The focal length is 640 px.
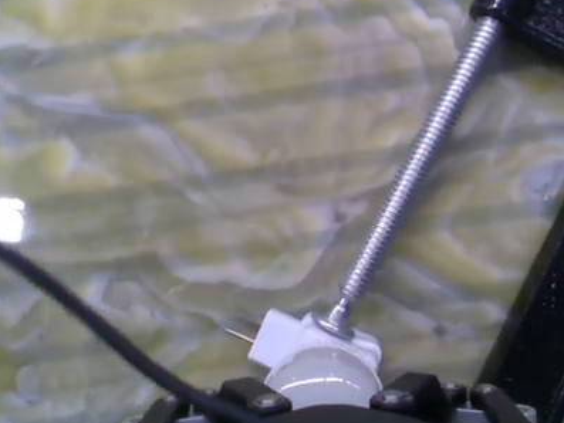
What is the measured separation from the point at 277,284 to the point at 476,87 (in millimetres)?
146

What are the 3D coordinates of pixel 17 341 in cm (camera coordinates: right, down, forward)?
(-13.8, 6.8, 35.6)

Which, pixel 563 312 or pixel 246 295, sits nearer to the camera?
pixel 563 312

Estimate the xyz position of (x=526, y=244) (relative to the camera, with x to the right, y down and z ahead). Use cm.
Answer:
(12.6, 1.7, 32.3)

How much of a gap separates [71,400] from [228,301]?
0.098 metres

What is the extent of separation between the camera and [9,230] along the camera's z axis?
1.170 feet

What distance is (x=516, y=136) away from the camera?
32.3 centimetres

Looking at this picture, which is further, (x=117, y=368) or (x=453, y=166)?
(x=117, y=368)

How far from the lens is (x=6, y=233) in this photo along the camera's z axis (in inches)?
14.04

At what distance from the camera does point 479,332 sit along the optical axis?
12.83 inches

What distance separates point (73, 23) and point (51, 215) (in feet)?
0.334

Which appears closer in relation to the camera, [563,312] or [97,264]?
[563,312]

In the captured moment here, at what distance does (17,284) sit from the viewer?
35.6 cm

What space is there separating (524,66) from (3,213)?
28.4cm

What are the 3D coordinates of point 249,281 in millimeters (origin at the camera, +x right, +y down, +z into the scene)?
(-17, 37, 341)

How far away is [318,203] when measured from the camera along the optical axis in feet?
1.103

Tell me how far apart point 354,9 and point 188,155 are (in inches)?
4.58

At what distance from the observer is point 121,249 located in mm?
349

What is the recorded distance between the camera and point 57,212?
353 mm

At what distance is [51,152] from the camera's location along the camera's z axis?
354mm

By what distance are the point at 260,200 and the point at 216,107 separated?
5.5 cm
